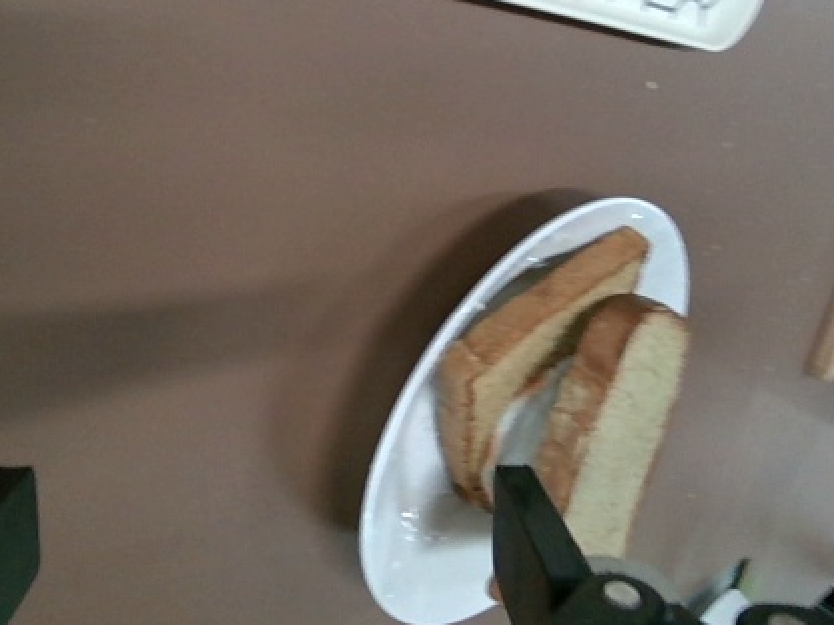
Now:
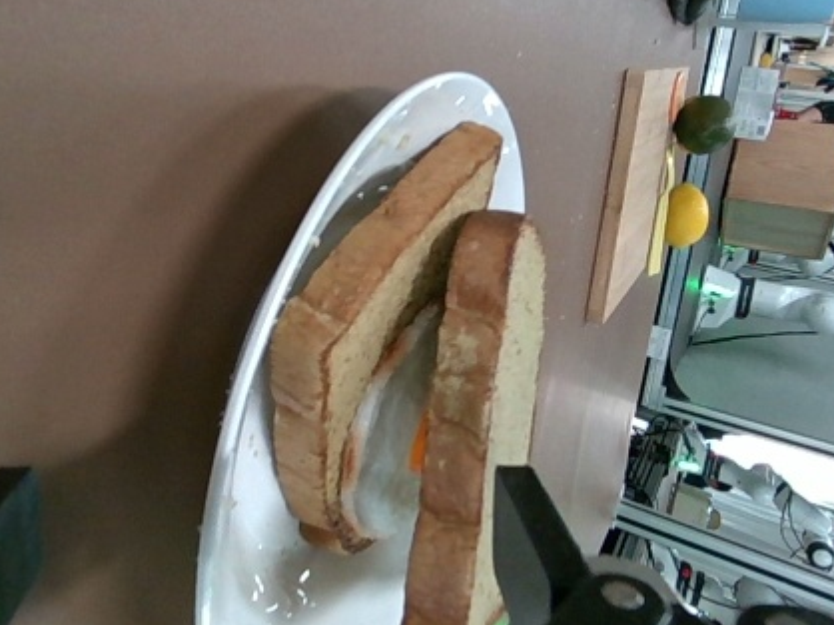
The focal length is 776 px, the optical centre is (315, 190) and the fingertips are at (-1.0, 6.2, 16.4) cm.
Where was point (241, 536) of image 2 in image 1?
[405, 479]
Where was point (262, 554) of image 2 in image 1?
[421, 494]
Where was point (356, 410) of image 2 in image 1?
[497, 417]
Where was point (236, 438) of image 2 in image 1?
[401, 420]
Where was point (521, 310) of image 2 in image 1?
[642, 375]
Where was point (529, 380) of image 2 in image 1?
[651, 426]
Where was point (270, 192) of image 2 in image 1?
[462, 262]
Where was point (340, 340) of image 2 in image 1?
[482, 374]
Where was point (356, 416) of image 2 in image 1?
[497, 421]
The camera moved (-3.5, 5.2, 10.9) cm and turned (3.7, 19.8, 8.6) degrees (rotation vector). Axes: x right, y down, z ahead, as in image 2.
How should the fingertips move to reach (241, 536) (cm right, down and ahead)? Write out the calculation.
In image 1: (405, 479)
Lens distortion: small
Without the rotation = (405, 479) rotated by (-3.7, -19.8, -8.6) degrees = (182, 544)
Shift in x = 182 - 241 = -59 px
Pixels from centre = 182 - 315 = -133 px
Depth = (focal length × move right - pixels from centre × move ahead) / shift = (776 × (-3.5) - (-133) × 10.9) / (-59) = (-2716 - (-1449.7)) / (-59) = -1266.3 / (-59) = 21.5 cm
Right of the camera = (x - centre x) × depth / focal length = (241 - 315) × 21.5 / 776 = -2.1 cm
Down from the camera = (y - centre y) × depth / focal length = (536 - 190) × 21.5 / 776 = 9.6 cm
Offset = (right, down, depth) - fingertips = (-2.1, 9.6, 21.5) - (-1.0, 6.2, 16.4) = (-1.1, 3.4, 5.1) cm
Would closing now pinch that exact spot? no
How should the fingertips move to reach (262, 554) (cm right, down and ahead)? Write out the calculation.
In image 1: (421, 494)
Lens distortion: small
Without the rotation = (421, 494) rotated by (-3.7, -19.8, -8.6) degrees = (200, 555)
Shift in x = 200 - 262 = -62 px
Pixels from centre = 200 - 315 = -115 px
Depth = (focal length × move right - pixels from centre × move ahead) / shift = (776 × (-3.5) - (-115) × 10.9) / (-62) = (-2716 - (-1253.5)) / (-62) = -1462.5 / (-62) = 23.6 cm
Right of the camera = (x - centre x) × depth / focal length = (262 - 315) × 23.6 / 776 = -1.6 cm
Down from the camera = (y - centre y) × depth / focal length = (554 - 190) × 23.6 / 776 = 11.1 cm
Offset = (right, down, depth) - fingertips = (-1.6, 11.1, 23.6) - (-1.0, 6.2, 16.4) = (-0.6, 4.9, 7.2) cm
Would closing now pinch that exact spot? no
